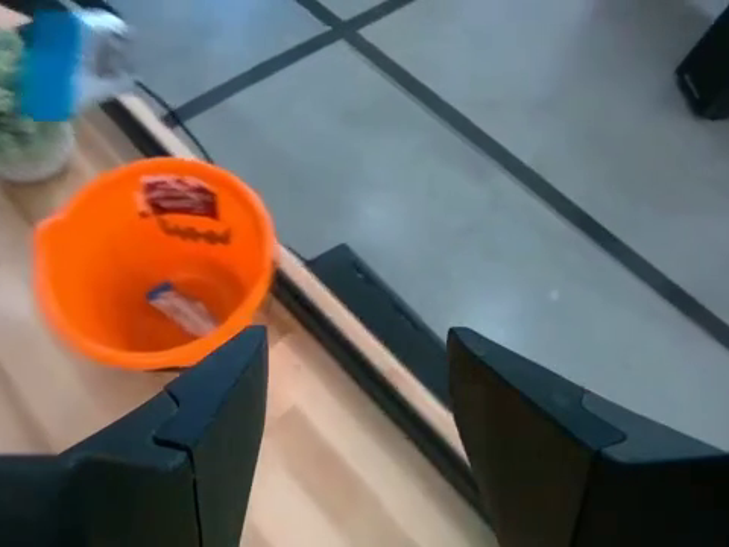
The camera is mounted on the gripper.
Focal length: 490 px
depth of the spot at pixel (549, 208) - 1.63 m.
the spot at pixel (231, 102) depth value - 1.69 m.
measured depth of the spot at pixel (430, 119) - 1.76 m.
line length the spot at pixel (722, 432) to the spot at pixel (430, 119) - 1.25 m.
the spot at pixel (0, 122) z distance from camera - 0.42 m.
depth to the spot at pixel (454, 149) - 1.70 m.
